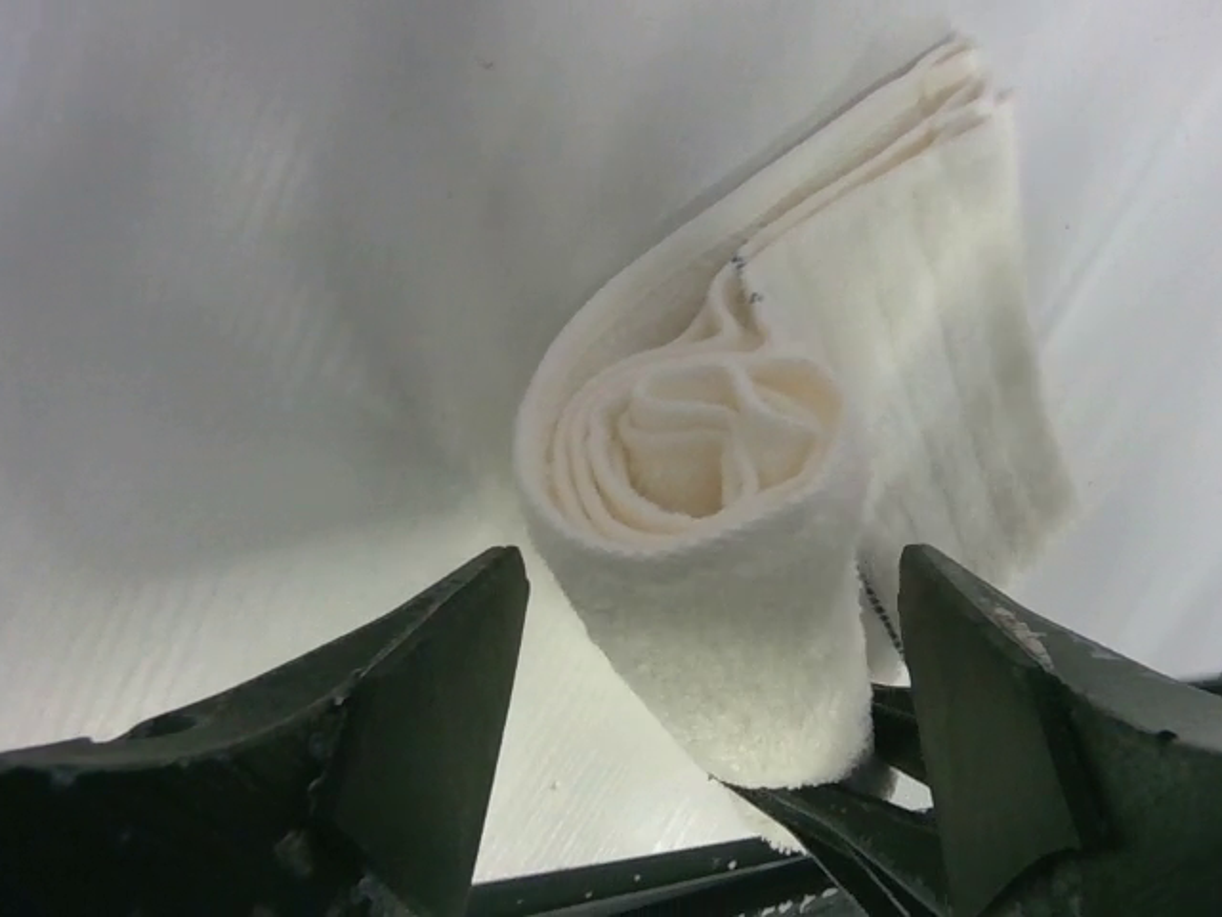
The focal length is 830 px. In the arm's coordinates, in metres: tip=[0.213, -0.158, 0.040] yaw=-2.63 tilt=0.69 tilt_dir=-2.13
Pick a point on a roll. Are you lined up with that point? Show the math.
Roll: at (699, 478)
Spot straight below the gripper: (708, 564)
Offset right in the picture ~ -0.001 m
Offset up in the picture ~ 0.017 m
Picture right, in the arm's axes = (cos(yaw), sin(yaw)) = (cos(-2.63), sin(-2.63)) = (-0.872, -0.490)
Picture up, in the arm's axes = (-sin(yaw), cos(yaw)) = (0.490, -0.872)
Move = offset right * picture right + offset up * picture up = -0.001 * (-0.872, -0.490) + 0.017 * (0.490, -0.872) = (0.009, -0.014) m
Target = tip + move = (0.213, -0.158) + (0.009, -0.014) = (0.222, -0.172) m
Distance to move = sqrt(0.009**2 + (-0.014)**2) = 0.017 m
Lined up (within 0.02 m)? 0.017 < 0.02, so yes
